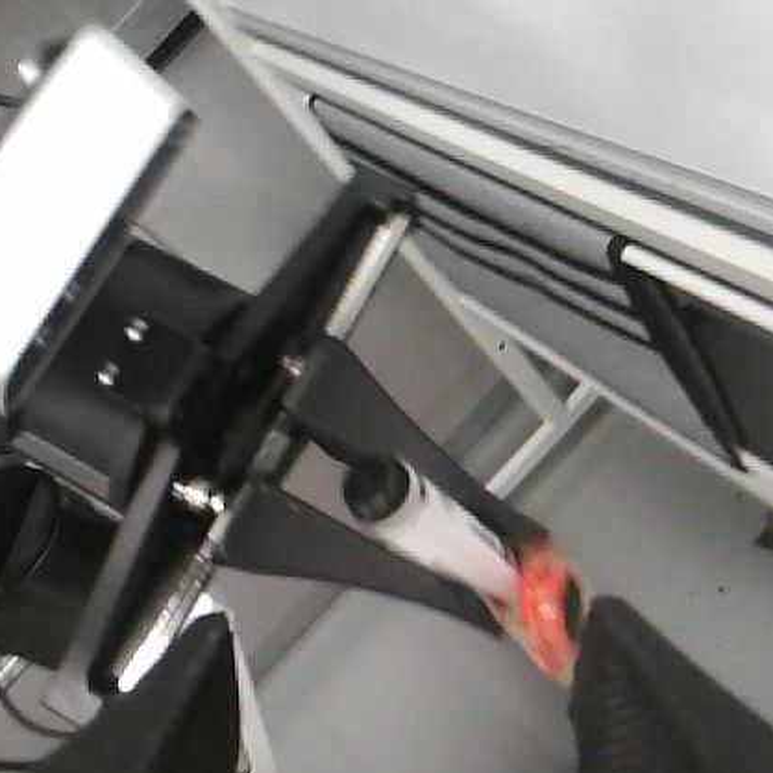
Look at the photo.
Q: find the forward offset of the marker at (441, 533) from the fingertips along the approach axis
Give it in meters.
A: 0.072 m
